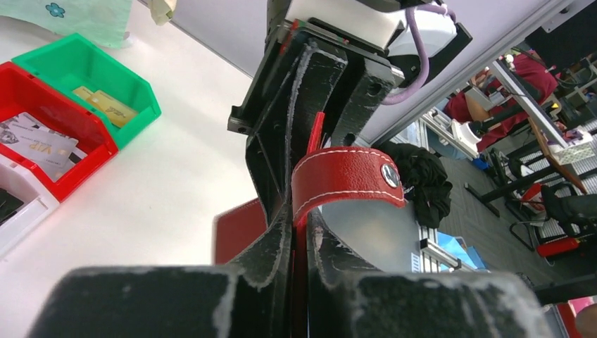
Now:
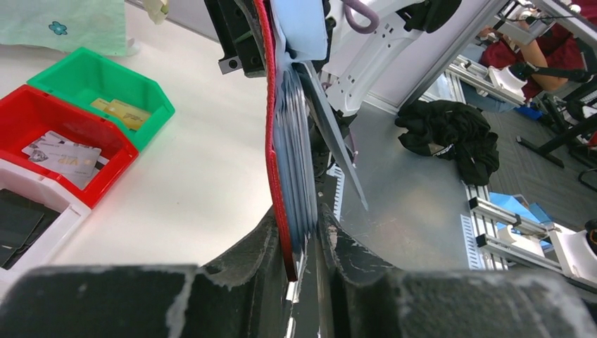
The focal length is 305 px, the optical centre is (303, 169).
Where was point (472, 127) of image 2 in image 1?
[432, 174]
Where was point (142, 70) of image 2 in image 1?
[132, 64]
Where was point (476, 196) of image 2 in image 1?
[426, 237]
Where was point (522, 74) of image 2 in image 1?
[479, 131]
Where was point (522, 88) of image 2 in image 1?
[477, 144]
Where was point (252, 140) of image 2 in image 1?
[232, 154]
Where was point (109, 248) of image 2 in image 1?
[71, 246]
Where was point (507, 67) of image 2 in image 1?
[467, 123]
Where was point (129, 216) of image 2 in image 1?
[98, 215]
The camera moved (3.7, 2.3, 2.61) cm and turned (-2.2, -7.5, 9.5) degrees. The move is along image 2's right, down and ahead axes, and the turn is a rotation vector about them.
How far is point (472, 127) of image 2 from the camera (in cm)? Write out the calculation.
Same point in image 1: (432, 174)
Lens distortion: small
Corrected for the turn = (432, 174) rotated by (2.2, 7.5, -9.5) degrees = (480, 136)
Disparity in y = 136 - 127 = 9 px, too small to triangulate
Depth: about 87.0 cm
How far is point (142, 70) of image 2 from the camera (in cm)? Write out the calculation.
Same point in image 1: (132, 64)
Lens distortion: small
Corrected for the turn = (132, 64) rotated by (2.2, 7.5, -9.5) degrees = (165, 83)
Disparity in x = 165 - 142 = 23 px
Pixels from centre = 165 - 303 = -138 px
Depth = (focal length * move right - pixels from centre * move ahead) / disparity = (305 * 3.7 - (-138) * 2.61) / 23 = (1128.5 - (-360.18)) / 23 = 1488.68 / 23 = 64.7 cm
